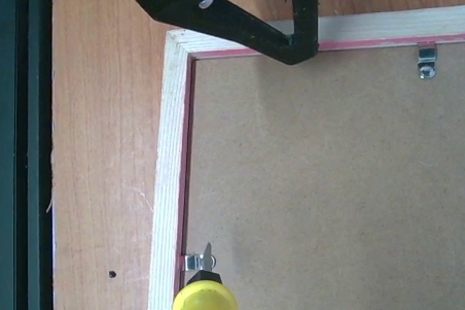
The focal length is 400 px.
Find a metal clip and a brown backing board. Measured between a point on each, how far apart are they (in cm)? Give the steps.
Metal clip: at (426, 52), depth ~ 19.5 cm
Brown backing board: at (359, 187), depth ~ 19.6 cm
Difference in the image plane ~ 7.4 cm
Depth difference = 19.6 - 19.5 = 0.1 cm
Straight-line distance = sqrt(difference in the image plane**2 + depth difference**2) = sqrt(7.4**2 + 0.1**2) = 7.4 cm
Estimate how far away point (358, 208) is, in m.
0.20
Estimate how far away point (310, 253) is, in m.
0.20
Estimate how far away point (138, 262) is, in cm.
22.9
